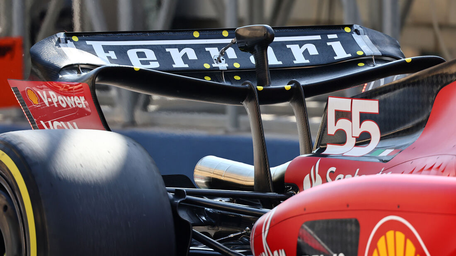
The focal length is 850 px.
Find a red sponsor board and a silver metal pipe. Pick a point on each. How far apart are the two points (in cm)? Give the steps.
Red sponsor board: pixel (57, 105), depth: about 186.6 cm
Silver metal pipe: pixel (231, 174), depth: about 203.8 cm
Gap in the image plane: about 41.9 cm
Depth gap = 203.8 - 186.6 = 17.2 cm
Straight-line distance = sqrt(gap in the image plane^2 + depth gap^2) = sqrt(41.9^2 + 17.2^2) = 45.3 cm
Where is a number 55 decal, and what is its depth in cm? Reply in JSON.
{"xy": [352, 125], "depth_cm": 178.1}
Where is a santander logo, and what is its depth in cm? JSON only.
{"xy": [331, 175], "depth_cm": 173.4}
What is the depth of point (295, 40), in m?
2.249
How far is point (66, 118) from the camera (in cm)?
183.4
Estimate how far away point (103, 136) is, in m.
1.642
